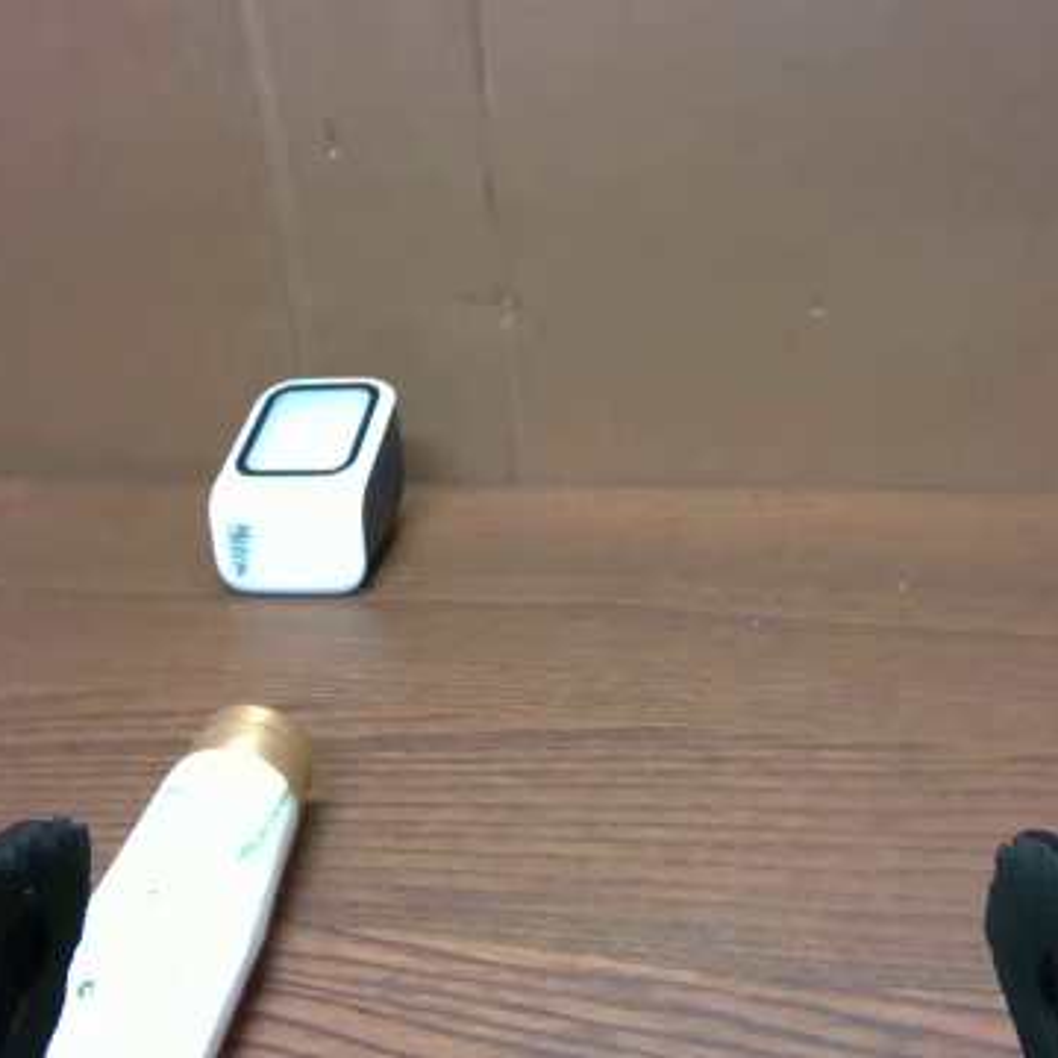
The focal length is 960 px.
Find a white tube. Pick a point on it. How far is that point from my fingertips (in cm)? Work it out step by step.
Where the fingertips would meet: pixel (536, 874), depth: about 9.5 cm
White tube: pixel (177, 915), depth: about 29.0 cm
Ahead = object depth - fingertip depth = 29.0 - 9.5 = 19.5 cm
Right of the fingertips: about -11.0 cm
Down from the fingertips: about 8.5 cm
Distance = sqrt(ahead^2 + right^2 + down^2) = sqrt(19.5^2 + (-11.0)^2 + 8.5^2) = 23.9 cm
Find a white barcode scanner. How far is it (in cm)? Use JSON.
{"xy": [307, 486], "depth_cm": 52.3}
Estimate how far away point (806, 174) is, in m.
0.547
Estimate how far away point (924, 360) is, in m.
0.577
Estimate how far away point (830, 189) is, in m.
0.547
